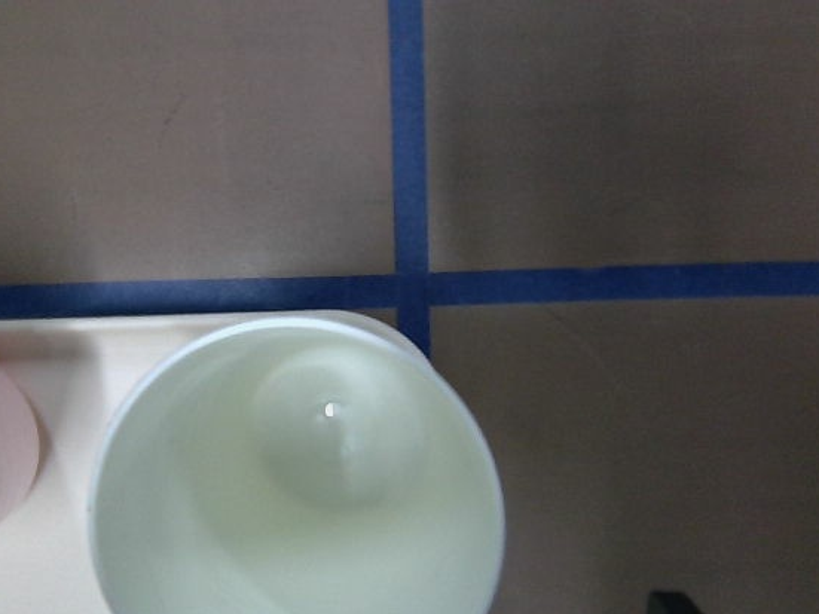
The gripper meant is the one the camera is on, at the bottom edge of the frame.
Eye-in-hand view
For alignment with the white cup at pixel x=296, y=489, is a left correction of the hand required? yes
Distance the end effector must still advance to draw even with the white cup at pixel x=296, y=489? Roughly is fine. 5 cm in the pointing direction.
